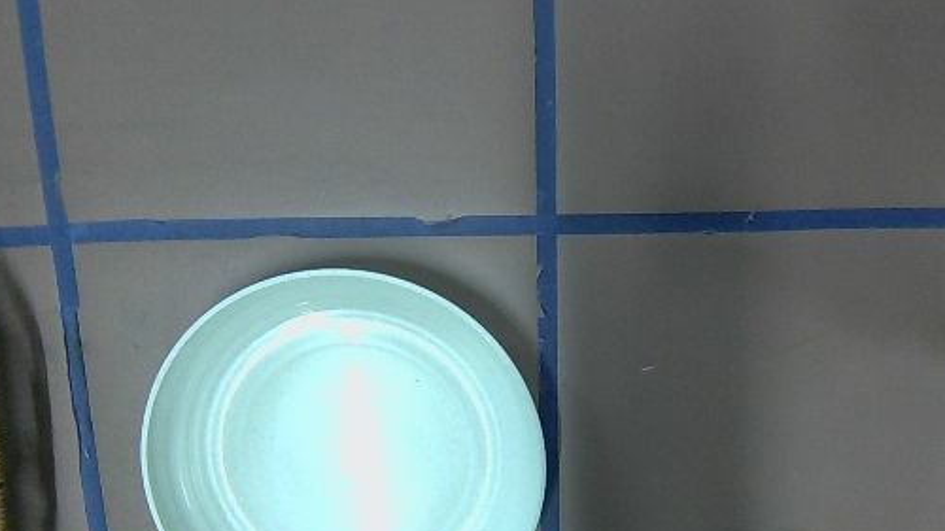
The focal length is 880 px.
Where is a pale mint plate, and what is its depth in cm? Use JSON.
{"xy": [335, 418], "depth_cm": 44.8}
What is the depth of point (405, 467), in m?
0.453
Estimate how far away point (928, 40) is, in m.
0.417
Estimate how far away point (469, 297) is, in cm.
44.1
